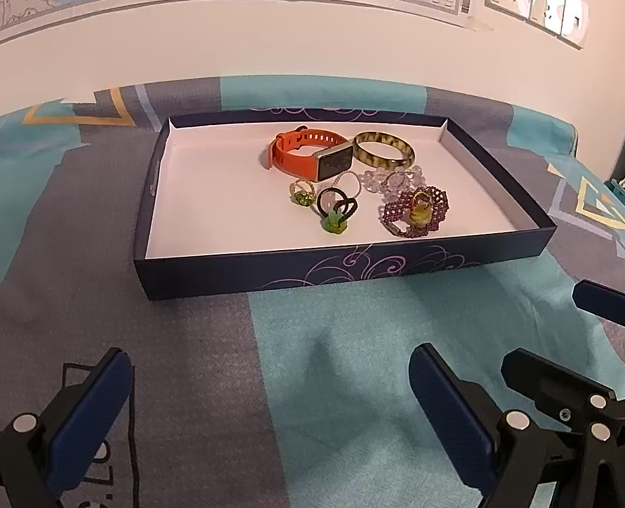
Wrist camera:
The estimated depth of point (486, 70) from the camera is 398 millimeters.
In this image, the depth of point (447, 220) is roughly 259 millimeters.
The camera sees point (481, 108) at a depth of 419 millimeters.
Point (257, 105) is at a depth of 348 millimeters.
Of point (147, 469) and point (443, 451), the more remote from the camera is point (443, 451).
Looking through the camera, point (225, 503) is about 110 millimeters away.
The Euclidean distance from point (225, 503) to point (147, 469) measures 36 millimeters.
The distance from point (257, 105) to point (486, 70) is 332 millimeters.
